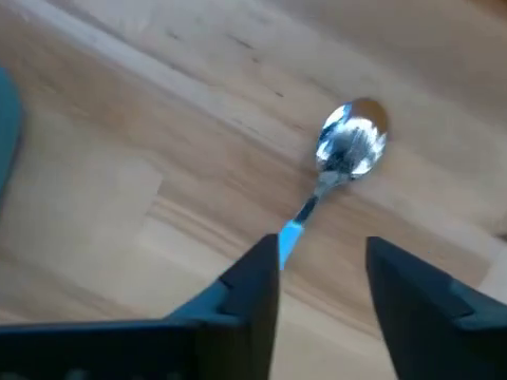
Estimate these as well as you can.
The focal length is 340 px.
The light blue-handled spoon at (351, 139) lies ahead of the gripper tips, along the gripper axis, by 3 inches.
Horizontally, the light blue-handled spoon at (351, 139) is offset from the gripper to the right.
